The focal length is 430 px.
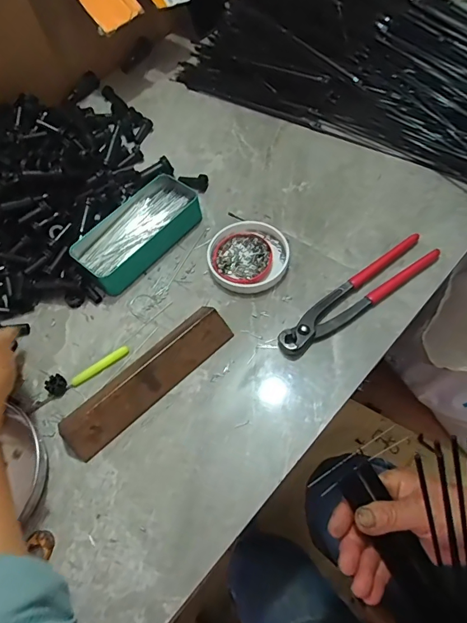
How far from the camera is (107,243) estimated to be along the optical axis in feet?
1.621

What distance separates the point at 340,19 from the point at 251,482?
615 mm

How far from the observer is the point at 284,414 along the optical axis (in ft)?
1.309

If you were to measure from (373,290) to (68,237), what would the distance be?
0.349 metres

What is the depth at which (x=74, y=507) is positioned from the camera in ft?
1.228

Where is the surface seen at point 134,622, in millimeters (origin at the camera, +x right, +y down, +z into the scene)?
(-77, 240, 329)

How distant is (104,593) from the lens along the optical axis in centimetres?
34.0

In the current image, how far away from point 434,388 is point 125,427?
0.952m

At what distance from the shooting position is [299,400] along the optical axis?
1.328 feet

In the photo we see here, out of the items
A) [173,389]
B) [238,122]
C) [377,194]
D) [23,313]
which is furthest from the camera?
[238,122]

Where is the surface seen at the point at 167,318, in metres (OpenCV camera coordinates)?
(-0.071, 0.008, 0.462)

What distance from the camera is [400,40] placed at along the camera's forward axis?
58.7cm

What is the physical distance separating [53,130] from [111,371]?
35.6 cm

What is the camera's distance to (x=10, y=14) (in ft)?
1.796

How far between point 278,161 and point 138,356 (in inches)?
12.67

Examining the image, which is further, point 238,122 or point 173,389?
point 238,122

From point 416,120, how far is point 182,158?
0.318m

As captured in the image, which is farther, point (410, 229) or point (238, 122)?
point (238, 122)

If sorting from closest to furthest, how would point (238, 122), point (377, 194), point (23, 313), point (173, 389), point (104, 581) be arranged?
point (104, 581) → point (173, 389) → point (23, 313) → point (377, 194) → point (238, 122)

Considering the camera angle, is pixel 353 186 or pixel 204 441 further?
pixel 353 186

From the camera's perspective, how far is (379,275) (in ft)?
1.557

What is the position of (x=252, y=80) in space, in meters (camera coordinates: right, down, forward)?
(0.028, -0.348, 0.645)

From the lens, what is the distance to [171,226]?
1.672 ft
